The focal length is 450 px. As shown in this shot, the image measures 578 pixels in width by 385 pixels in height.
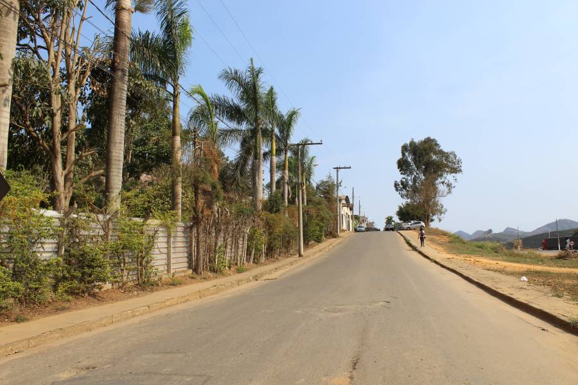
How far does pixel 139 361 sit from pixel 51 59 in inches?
589

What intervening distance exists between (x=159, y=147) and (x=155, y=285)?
15.4m

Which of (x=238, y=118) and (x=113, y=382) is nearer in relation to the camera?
(x=113, y=382)

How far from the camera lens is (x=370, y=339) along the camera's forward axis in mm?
7215

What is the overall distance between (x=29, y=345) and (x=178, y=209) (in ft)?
32.9

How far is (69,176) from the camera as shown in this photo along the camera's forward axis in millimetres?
18016

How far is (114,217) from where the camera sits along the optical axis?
12141 millimetres

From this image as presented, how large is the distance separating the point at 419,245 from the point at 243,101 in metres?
20.1

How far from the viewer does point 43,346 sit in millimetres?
7395

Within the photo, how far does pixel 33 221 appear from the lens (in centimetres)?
930

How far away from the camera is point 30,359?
657 cm

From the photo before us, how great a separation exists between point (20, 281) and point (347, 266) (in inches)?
607

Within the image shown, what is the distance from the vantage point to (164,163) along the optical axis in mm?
27047

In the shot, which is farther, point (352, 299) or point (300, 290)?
point (300, 290)

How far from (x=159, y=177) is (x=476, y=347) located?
53.9 ft

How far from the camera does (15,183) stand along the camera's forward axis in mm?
9930

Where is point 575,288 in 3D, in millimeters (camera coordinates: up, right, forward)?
(-2672, 7980, 12633)

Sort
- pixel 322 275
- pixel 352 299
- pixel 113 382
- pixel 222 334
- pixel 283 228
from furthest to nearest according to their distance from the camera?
1. pixel 283 228
2. pixel 322 275
3. pixel 352 299
4. pixel 222 334
5. pixel 113 382

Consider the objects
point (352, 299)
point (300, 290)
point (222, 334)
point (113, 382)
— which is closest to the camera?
point (113, 382)

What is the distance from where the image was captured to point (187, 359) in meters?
6.27

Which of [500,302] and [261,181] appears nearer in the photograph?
[500,302]

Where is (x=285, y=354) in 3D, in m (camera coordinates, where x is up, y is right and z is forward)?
(-2.28, -0.05, 6.39)

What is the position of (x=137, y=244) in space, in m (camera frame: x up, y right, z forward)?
(-1.46, -4.22, 12.66)
